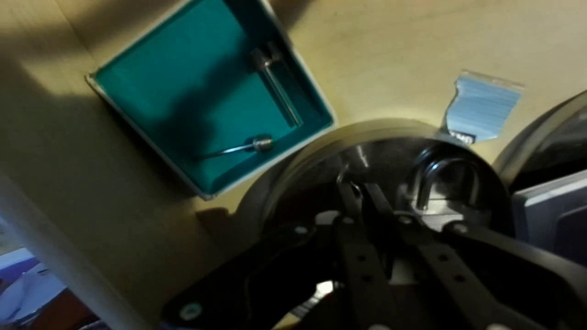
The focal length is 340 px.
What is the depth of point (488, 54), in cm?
14.6
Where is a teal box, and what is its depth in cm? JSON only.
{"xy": [169, 68], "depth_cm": 13.9}
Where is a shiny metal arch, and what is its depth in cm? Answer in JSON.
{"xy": [424, 191], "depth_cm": 16.5}
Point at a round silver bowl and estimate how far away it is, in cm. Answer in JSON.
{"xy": [390, 124], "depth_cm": 15.8}
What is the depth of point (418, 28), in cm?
14.0
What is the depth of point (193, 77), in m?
0.141
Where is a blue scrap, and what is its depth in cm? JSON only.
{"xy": [481, 107], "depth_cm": 15.8}
